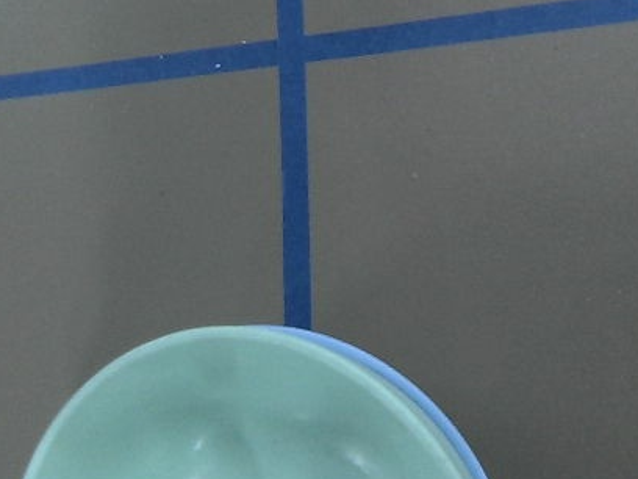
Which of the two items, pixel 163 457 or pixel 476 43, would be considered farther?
pixel 476 43

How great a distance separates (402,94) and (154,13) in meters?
0.112

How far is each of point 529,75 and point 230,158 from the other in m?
0.117

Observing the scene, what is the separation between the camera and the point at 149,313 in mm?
288

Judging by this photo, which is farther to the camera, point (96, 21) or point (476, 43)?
point (96, 21)

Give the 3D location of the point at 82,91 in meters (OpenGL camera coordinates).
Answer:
(-0.098, 0.062, -0.309)

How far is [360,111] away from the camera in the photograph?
27.0 centimetres

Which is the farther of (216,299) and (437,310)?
(216,299)

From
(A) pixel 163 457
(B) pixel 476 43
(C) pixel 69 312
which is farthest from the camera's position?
(C) pixel 69 312

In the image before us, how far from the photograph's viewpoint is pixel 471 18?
0.852 ft

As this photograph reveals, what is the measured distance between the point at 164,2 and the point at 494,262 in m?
0.171

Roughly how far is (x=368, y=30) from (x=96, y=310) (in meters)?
0.153

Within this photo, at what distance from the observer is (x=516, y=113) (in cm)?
25.1

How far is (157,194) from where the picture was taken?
293mm

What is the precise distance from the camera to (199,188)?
0.287 metres

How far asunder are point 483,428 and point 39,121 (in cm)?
21.9

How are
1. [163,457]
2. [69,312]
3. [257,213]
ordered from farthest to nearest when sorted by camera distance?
[69,312], [257,213], [163,457]

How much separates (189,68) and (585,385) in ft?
0.631

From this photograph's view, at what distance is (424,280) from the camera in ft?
0.839

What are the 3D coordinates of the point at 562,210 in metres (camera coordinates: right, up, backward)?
(0.084, 0.010, -0.243)

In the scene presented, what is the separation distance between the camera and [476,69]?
0.844 feet

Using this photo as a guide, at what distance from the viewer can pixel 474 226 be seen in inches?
9.92

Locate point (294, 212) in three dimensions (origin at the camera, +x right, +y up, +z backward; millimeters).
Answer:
(-9, 10, -274)
